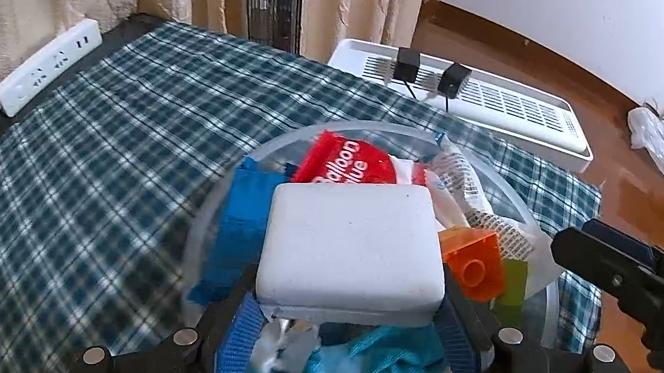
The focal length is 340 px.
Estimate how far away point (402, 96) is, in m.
0.332
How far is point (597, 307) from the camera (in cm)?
20.1
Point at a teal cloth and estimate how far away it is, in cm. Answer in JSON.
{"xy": [385, 371], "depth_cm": 12.0}
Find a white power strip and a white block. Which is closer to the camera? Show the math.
White power strip: at (77, 42), depth ~ 32.4 cm
White block: at (349, 253), depth ~ 10.2 cm
Depths: 10.2 < 32.4
Closer: white block
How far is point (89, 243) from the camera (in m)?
0.188
